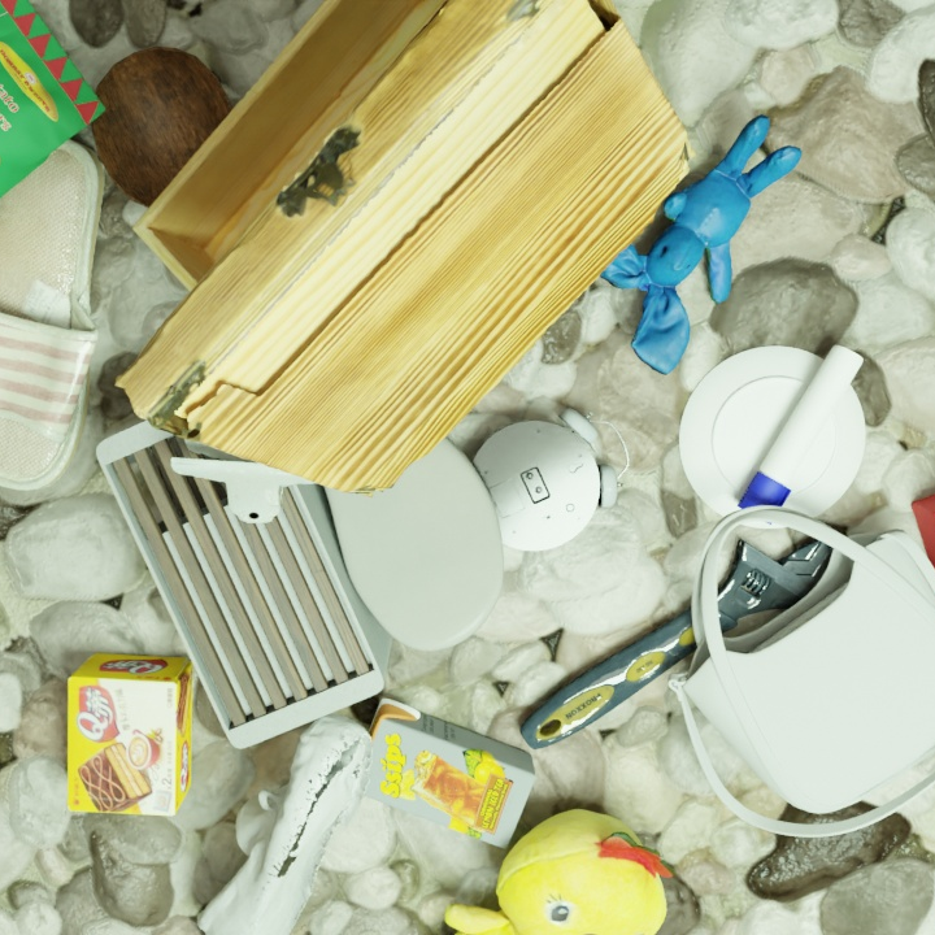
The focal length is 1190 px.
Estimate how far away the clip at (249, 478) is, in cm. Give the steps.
Edges: (170, 461), (312, 483)
Real span ~ 9.3 cm
Apparent span = sqrt((312 - 170)**2 + (483 - 461)**2) = 144 px
Depth = focal length * real span / apparent span = 1190 * 9.3 / 144 = 76.9 cm
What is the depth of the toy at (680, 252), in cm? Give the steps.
Edges: (797, 147), (641, 360)
Real span ~ 18.5 cm
Apparent span = sqrt((797 - 641)**2 + (360 - 147)**2) = 264 px
Depth = focal length * real span / apparent span = 1190 * 18.5 / 264 = 83.4 cm
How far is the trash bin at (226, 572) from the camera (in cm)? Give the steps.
Edges: (143, 423), (286, 733)
Real span ~ 24.3 cm
Apparent span = sqrt((286 - 143)**2 + (733 - 423)**2) = 341 px
Depth = focal length * real span / apparent span = 1190 * 24.3 / 341 = 84.8 cm
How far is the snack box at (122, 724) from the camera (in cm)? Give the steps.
Edges: (129, 654), (129, 814)
Real span ~ 12.0 cm
Apparent span = 814 - 654 = 160 px
Depth = focal length * real span / apparent span = 1190 * 12.0 / 160 = 89.2 cm
